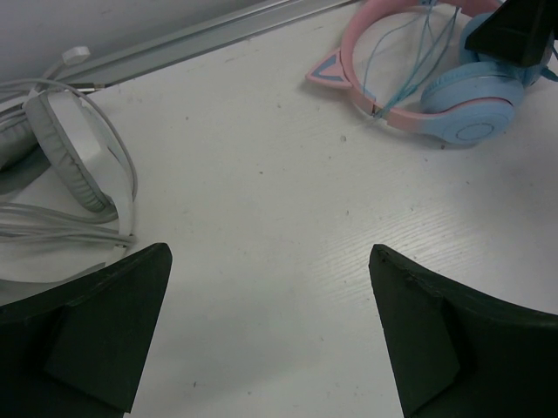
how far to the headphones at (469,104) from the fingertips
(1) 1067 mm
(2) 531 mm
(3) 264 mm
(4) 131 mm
(3) 264 mm
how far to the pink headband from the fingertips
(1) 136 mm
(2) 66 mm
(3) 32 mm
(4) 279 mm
(4) 279 mm
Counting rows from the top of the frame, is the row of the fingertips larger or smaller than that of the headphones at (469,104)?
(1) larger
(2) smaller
(1) larger
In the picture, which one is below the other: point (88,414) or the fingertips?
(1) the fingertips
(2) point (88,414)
(2) point (88,414)
